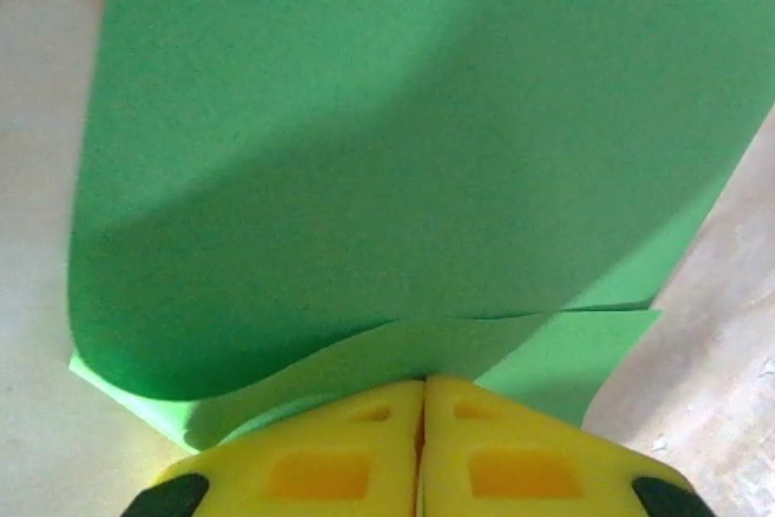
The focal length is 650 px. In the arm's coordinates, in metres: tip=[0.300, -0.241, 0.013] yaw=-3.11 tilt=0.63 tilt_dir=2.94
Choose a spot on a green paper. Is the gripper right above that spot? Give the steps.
Green paper: at (565, 354)
Going straight down, the gripper lands at: (419, 408)
Offset right in the picture: about 0.030 m
Offset up in the picture: about -0.007 m, ignoring height (the point only appears above the landing spot because of the viewpoint)
Picture right, in the arm's axes = (cos(yaw), sin(yaw)) = (cos(-3.11), sin(-3.11)) = (-1.000, -0.032)
Picture up, in the arm's axes = (-sin(yaw), cos(yaw)) = (0.032, -1.000)
Move = offset right * picture right + offset up * picture up = 0.030 * (-1.000, -0.032) + (-0.007) * (0.032, -1.000) = (-0.030, 0.006) m
Target = tip + move = (0.300, -0.241) + (-0.030, 0.006) = (0.270, -0.235) m
Distance to move = sqrt((-0.030)^2 + 0.006^2) = 0.031 m
Lined up (within 0.02 m)? 0.031 >= 0.02, so no
